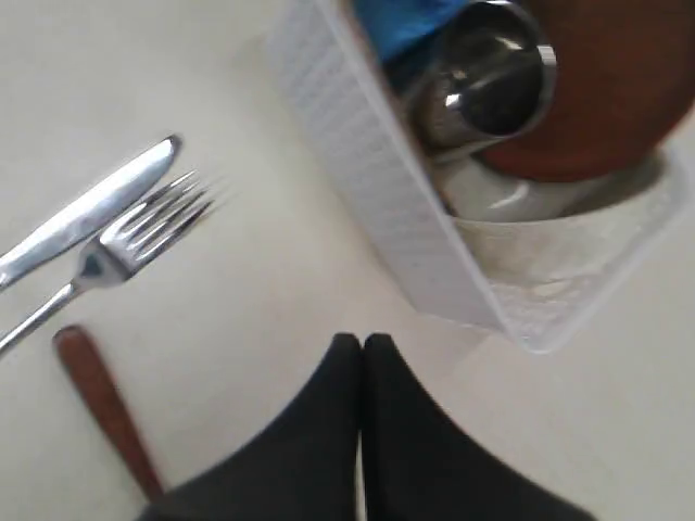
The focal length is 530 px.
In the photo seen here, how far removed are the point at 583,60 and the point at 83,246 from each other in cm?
26.8

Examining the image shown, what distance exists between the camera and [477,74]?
268 mm

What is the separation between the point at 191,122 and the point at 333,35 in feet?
0.343

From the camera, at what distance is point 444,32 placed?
25.8 cm

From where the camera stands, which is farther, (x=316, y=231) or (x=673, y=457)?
(x=673, y=457)

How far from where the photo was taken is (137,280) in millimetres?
266

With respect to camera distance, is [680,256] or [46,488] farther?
[680,256]

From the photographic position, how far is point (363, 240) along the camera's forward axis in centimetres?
31.1

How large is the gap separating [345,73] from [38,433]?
0.696 ft

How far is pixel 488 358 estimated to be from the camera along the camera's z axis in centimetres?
33.6

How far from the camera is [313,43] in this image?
231 mm

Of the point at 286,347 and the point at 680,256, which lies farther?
the point at 680,256

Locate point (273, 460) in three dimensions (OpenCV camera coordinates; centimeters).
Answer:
(-0.9, 2.8, 6.7)

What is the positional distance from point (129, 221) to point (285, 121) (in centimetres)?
9.9

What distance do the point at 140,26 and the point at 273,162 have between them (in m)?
0.094

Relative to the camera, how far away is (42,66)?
258 mm

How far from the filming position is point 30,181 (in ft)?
0.828

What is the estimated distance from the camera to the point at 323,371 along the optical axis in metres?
0.096

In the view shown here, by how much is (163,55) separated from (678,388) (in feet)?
1.344

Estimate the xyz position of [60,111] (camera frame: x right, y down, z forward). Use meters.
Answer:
(-0.137, -0.061, 0.259)

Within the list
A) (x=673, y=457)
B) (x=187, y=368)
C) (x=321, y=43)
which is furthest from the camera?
(x=673, y=457)

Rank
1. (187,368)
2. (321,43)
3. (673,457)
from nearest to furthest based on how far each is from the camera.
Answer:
(321,43), (187,368), (673,457)

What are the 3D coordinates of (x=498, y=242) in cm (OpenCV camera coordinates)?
(7.1, 0.2, 25.0)
